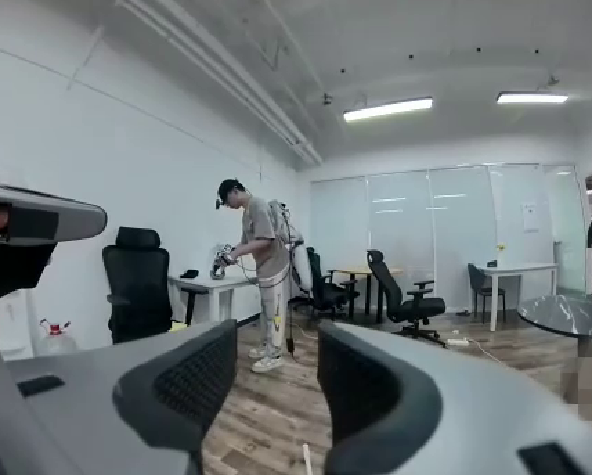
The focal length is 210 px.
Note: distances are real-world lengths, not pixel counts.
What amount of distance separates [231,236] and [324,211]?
2.03 metres

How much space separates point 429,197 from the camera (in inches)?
122.33

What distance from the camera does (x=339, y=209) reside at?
3732 millimetres

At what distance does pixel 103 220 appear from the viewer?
12.6cm

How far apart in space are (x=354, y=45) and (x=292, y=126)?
4.745 ft

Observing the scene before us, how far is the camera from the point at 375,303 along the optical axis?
3.30 m

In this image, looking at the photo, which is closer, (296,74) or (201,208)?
(201,208)

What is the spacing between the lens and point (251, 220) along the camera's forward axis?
1.54 m

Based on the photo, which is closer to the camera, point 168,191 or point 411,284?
point 168,191

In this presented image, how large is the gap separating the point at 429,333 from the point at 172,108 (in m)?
3.49

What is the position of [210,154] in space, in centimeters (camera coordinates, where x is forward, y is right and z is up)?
(203.5, -91.4, 89.2)

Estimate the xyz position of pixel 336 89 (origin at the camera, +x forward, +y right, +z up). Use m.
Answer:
(2.759, 0.665, 2.262)

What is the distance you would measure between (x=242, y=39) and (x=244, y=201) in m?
2.24

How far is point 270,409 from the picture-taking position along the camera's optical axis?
1107 mm

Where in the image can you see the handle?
(309, 470)

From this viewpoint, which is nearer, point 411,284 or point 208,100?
point 208,100

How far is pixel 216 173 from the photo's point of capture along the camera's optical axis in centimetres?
212.3

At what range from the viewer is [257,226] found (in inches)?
57.79
